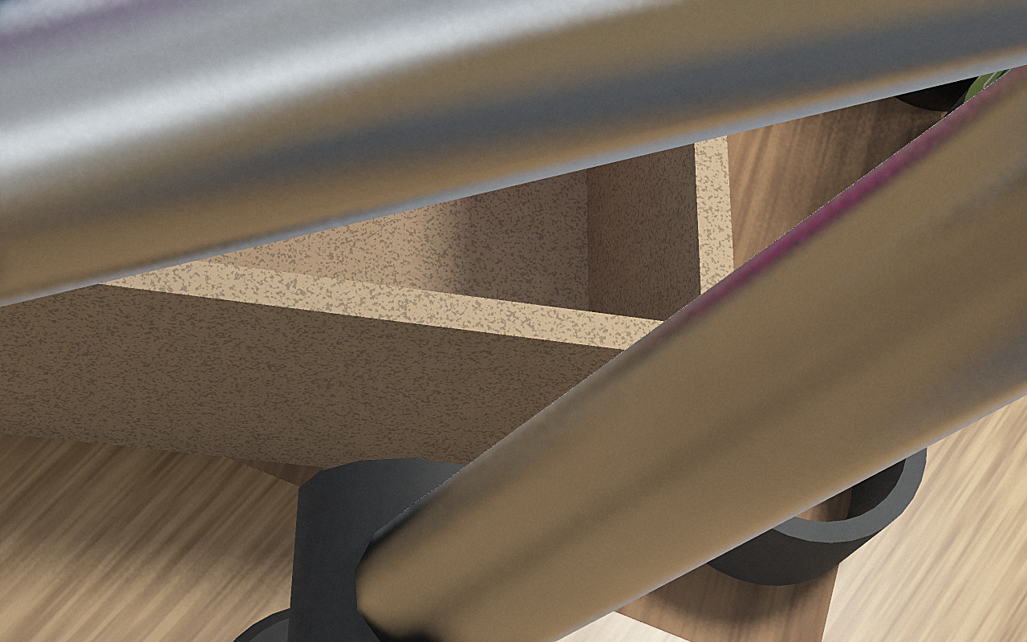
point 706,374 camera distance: 0.350m.
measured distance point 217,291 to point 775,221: 0.290m.
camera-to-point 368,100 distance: 0.217m.
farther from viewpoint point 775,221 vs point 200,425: Point 775,221.
